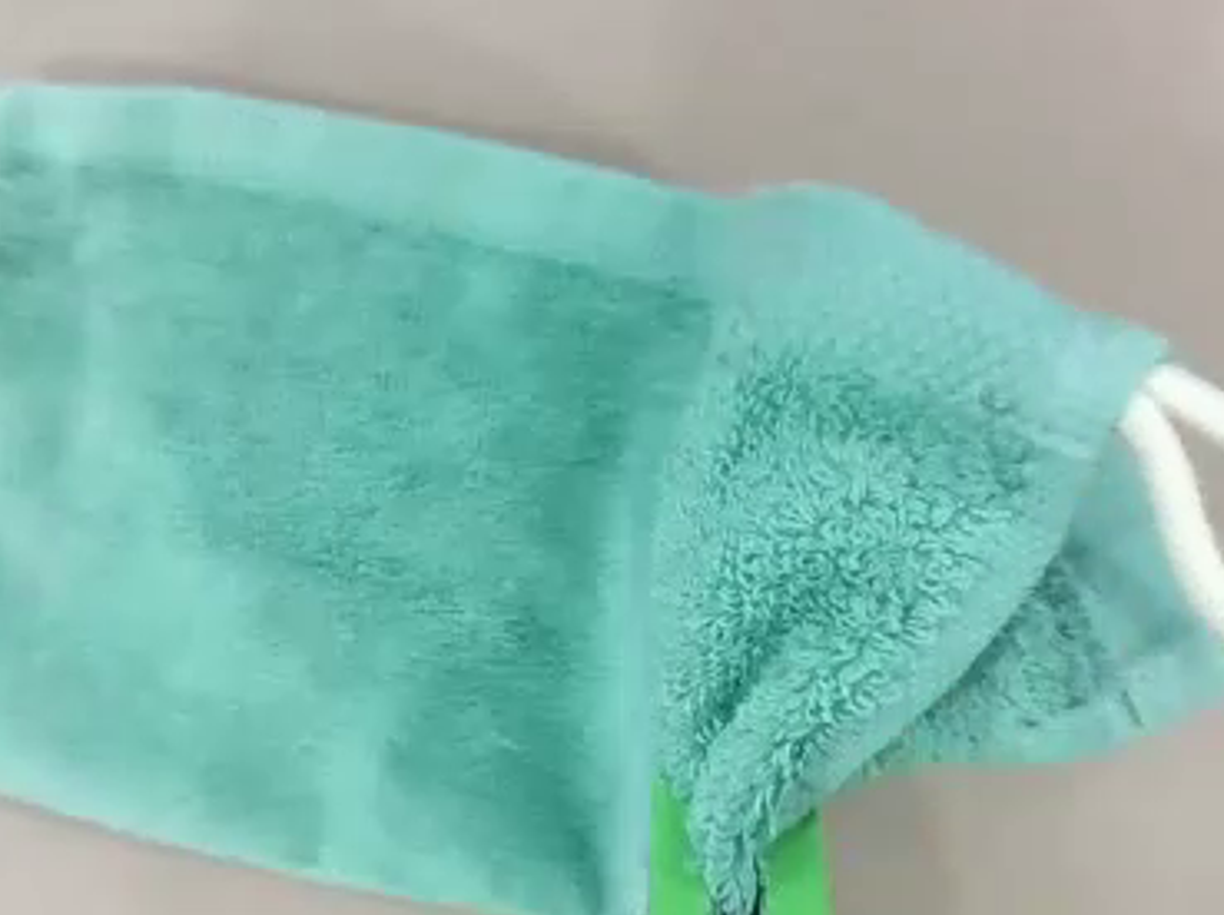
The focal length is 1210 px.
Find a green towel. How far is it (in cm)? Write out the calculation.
Position in the image: (406, 488)
Edges: (520, 914), (634, 181)
Apparent size = √((634 − 520)² + (914 − 181)²) = 742 px
Real size ≈ 17.7 cm
Depth = focal length × real size / apparent size = 1210 × 17.7 / 742 = 28.9 cm
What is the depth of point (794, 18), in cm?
27.1
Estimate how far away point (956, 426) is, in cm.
12.6
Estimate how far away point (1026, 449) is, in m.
0.124
